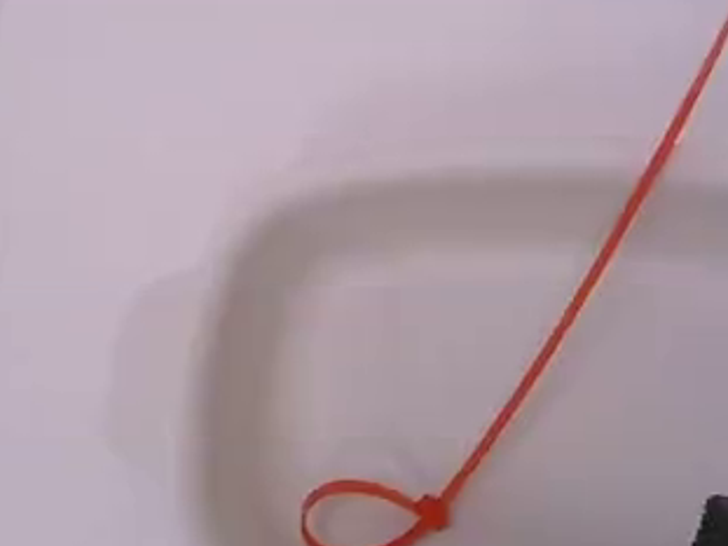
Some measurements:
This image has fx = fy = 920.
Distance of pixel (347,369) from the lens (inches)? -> 12.0 inches
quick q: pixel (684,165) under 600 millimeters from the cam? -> yes
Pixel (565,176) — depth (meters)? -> 0.280 meters
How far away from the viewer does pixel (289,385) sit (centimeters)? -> 30.4 centimeters
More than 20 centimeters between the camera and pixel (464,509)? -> yes
